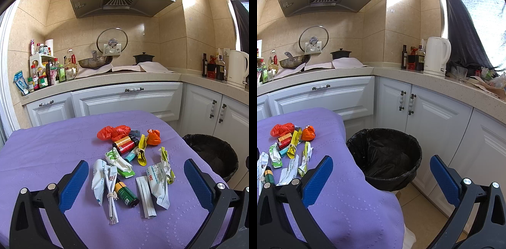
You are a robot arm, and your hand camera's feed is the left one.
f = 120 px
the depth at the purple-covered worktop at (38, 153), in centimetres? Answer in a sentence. Seen from the camera, the purple-covered worktop at (38, 153) lies at a depth of 31.5 cm.
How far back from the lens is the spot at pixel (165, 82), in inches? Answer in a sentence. The camera sees the spot at pixel (165, 82) at a depth of 30.1 in.
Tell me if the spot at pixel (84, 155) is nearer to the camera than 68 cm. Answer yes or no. Yes
